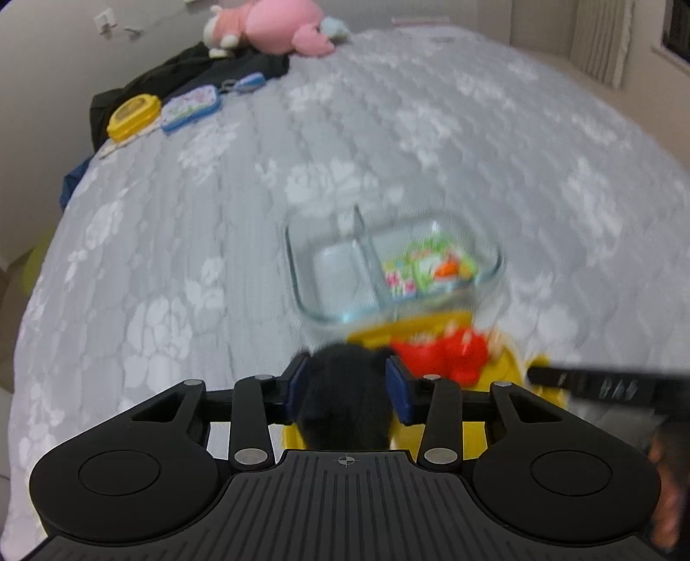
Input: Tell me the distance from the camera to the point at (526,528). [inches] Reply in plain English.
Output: I'd say 1.4 in.
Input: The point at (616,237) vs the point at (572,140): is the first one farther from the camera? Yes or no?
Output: No.
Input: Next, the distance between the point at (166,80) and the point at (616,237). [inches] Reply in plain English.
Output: Around 42.9 in, point to point.
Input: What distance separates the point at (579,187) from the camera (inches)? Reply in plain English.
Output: 14.5 in.
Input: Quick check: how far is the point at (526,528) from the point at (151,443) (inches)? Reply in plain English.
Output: ~3.1 in
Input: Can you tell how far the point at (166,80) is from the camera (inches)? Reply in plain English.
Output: About 27.1 in from the camera.
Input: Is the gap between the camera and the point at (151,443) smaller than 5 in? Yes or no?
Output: Yes.
